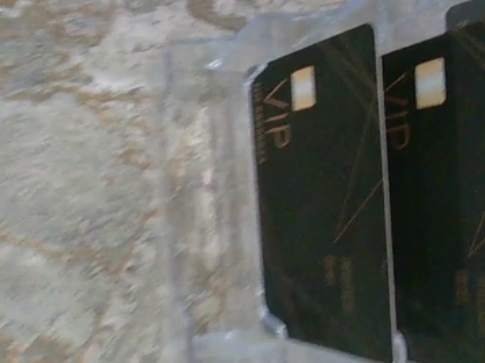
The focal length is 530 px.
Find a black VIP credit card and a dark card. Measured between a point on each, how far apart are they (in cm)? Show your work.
Black VIP credit card: at (318, 139), depth ≈ 14.5 cm
Dark card: at (459, 89), depth ≈ 12.6 cm
Difference across the image ≈ 3.3 cm
Depth difference = 14.5 - 12.6 = 1.9 cm
Straight-line distance = √(difference across the image² + depth difference²) = √(3.3² + 1.9²) = 3.8 cm
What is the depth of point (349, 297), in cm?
14.2
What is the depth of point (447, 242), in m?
0.13
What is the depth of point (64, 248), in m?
0.18
